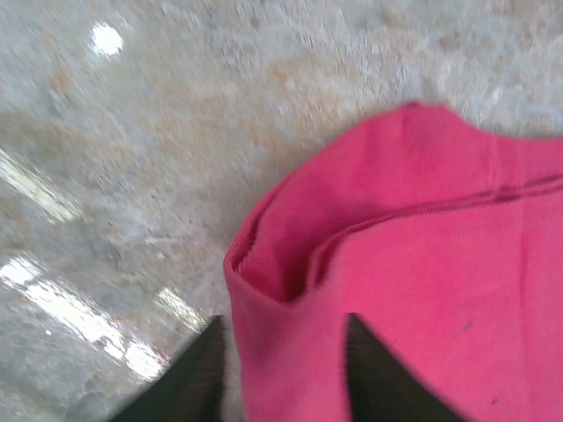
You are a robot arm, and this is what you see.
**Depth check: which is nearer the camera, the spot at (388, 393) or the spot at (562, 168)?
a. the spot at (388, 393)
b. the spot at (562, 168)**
a.

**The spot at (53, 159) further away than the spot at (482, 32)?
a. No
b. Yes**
a.

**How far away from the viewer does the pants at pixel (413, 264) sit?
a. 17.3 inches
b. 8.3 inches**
b.

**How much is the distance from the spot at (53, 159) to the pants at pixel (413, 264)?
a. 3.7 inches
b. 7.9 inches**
b.

